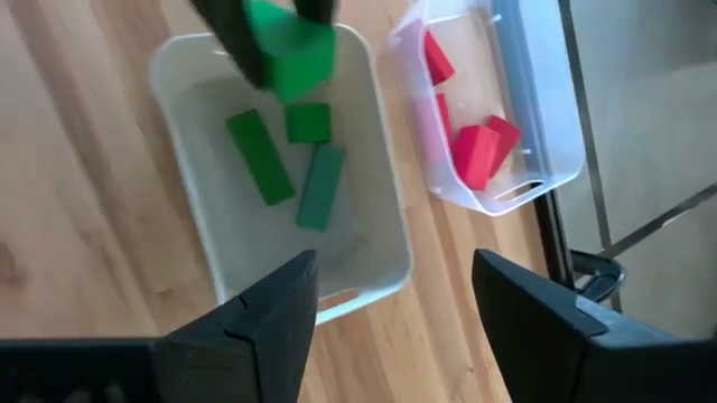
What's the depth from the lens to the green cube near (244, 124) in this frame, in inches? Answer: About 11.4 in from the camera.
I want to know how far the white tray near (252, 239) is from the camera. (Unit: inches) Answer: Depth: 12.1 in.
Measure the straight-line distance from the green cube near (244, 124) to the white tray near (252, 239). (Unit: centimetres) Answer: Roughly 9.5 cm.
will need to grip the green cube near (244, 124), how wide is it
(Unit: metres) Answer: Close to 0.026 m.
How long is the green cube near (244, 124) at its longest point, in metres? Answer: 0.076 m end to end.
